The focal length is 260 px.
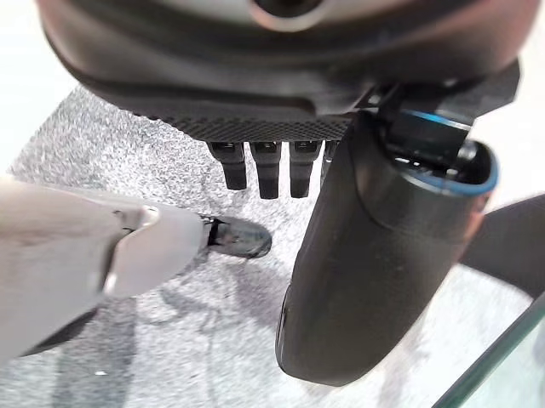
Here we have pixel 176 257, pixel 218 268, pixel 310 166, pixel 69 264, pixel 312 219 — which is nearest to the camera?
pixel 312 219

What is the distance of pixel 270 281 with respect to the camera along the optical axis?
498 mm

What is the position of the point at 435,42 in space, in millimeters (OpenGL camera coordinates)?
(26, 29, -44)

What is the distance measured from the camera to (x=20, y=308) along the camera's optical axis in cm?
9.5

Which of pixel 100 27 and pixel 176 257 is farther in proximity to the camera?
pixel 176 257

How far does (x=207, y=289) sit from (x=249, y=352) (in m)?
0.138

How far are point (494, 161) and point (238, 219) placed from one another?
1.496 feet

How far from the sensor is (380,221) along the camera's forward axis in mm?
53

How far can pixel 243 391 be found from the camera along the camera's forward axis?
1.520ft

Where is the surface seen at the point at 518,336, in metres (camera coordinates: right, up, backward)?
(0.144, -0.074, -0.158)

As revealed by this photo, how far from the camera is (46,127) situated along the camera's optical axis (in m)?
0.452

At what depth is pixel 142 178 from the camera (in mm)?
476

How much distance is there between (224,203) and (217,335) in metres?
0.242

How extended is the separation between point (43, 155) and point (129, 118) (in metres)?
0.154

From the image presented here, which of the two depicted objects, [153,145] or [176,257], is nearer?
[176,257]

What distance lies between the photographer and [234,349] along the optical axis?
1.543ft

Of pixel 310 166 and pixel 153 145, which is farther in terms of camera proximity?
pixel 153 145

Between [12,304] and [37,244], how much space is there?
22mm

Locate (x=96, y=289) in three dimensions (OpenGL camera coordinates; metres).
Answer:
(-0.100, -0.040, -0.138)

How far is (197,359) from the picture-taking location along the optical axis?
1.500ft

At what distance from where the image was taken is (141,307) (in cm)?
45.5

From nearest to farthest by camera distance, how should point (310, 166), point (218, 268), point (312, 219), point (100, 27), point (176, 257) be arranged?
1. point (100, 27)
2. point (312, 219)
3. point (310, 166)
4. point (176, 257)
5. point (218, 268)
